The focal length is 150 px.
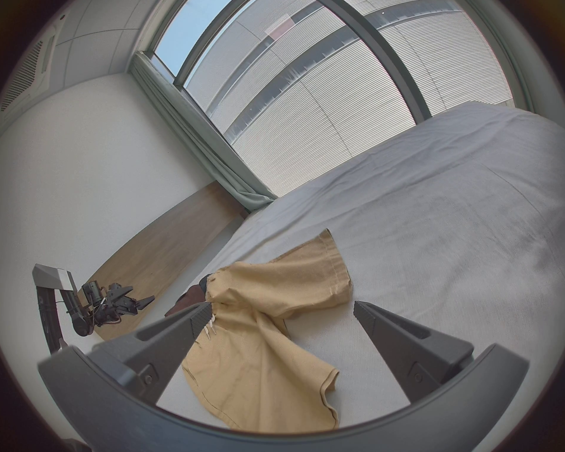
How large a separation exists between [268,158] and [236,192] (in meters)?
0.404

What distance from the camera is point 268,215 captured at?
0.998 m

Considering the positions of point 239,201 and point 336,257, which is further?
point 239,201

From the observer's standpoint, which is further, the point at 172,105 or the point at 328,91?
the point at 172,105

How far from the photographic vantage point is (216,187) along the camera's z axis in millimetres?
1345

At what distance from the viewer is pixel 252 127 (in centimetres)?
108.4

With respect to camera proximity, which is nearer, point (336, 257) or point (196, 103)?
point (336, 257)

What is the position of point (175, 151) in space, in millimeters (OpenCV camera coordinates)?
(-1004, -705, 1181)

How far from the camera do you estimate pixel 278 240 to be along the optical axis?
568 millimetres

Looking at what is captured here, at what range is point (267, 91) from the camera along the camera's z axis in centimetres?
91.6

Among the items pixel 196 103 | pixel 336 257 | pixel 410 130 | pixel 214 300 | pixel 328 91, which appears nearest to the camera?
pixel 336 257

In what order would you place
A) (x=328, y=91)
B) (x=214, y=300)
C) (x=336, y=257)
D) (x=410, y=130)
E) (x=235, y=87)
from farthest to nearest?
(x=235, y=87)
(x=328, y=91)
(x=410, y=130)
(x=214, y=300)
(x=336, y=257)

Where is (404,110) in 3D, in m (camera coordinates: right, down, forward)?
(0.812, -0.766, 0.699)

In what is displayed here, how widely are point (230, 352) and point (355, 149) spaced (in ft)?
4.062

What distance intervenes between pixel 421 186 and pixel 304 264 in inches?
13.19

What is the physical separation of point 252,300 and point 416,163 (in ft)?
1.916

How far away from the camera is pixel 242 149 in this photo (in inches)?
47.29

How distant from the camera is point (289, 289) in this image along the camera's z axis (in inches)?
11.81

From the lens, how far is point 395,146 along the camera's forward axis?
0.576 metres

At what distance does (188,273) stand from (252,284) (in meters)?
0.833

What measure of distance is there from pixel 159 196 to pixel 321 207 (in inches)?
46.37

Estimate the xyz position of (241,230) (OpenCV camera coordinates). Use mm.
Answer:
(-308, 35, 1139)

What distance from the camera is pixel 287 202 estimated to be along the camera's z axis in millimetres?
953
